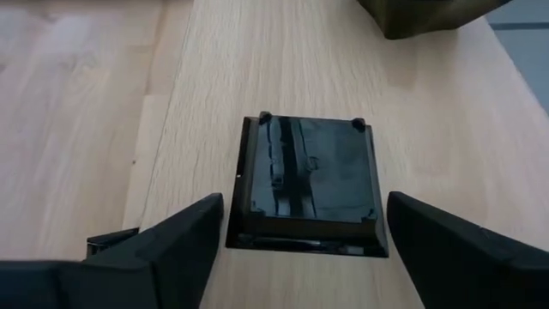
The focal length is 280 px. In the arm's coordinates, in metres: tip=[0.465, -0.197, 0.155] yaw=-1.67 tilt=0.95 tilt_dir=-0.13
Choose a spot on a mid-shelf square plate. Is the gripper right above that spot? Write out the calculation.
Mid-shelf square plate: pixel (310, 185)
Spot straight below the gripper: (302, 203)
Gap right in the picture ≈ 0.002 m
Gap up in the picture ≈ 0.003 m
Picture right, in the arm's axes = (cos(yaw), sin(yaw)) = (cos(-1.67), sin(-1.67)) = (-0.099, -0.995)
Picture up, in the arm's axes = (-sin(yaw), cos(yaw)) = (0.995, -0.099)
Move = gap right · picture right + gap up · picture up = 0.002 · (-0.099, -0.995) + 0.003 · (0.995, -0.099) = (0.003, -0.002) m
New position = tip + move = (0.465, -0.197) + (0.003, -0.002) = (0.468, -0.199) m
Length of the move = √(0.003² + (-0.002)²) = 0.004 m
Lined up (within 0.02 m)? 0.004 < 0.02, so yes
